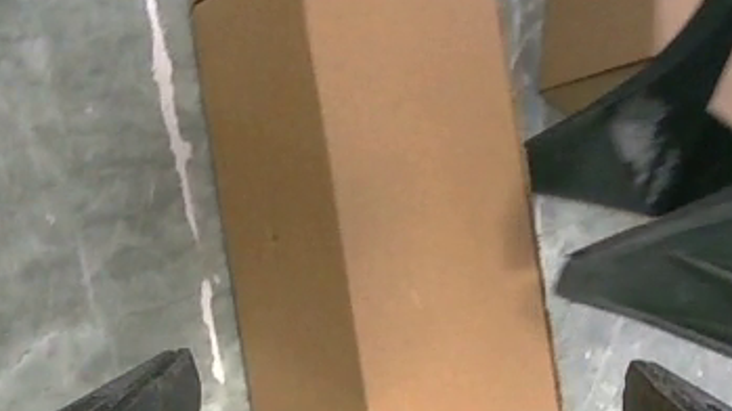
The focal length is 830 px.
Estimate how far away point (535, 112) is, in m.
0.394
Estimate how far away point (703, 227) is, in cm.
24.2
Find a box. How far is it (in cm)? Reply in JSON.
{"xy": [361, 112], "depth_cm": 22.5}
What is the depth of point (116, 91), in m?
0.228
